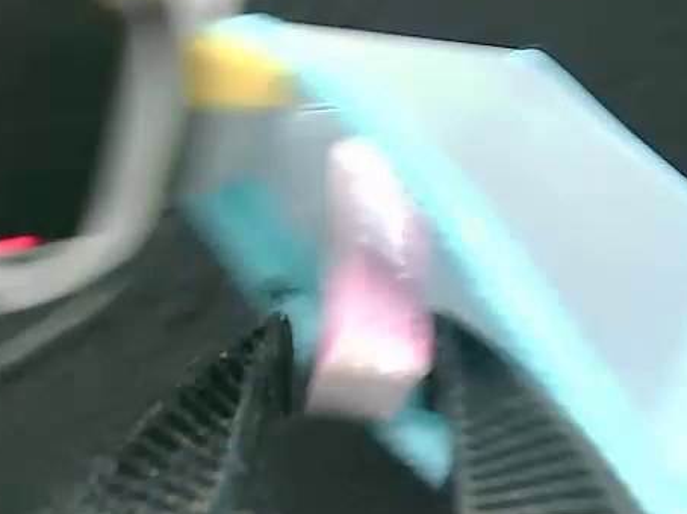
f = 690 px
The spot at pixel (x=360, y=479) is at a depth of 0.231 meters.
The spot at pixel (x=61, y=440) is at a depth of 0.228 meters.
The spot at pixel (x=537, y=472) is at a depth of 0.092 meters.
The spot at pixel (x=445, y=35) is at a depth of 0.334 meters.
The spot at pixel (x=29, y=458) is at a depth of 0.225 meters.
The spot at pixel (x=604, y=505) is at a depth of 0.086 meters.
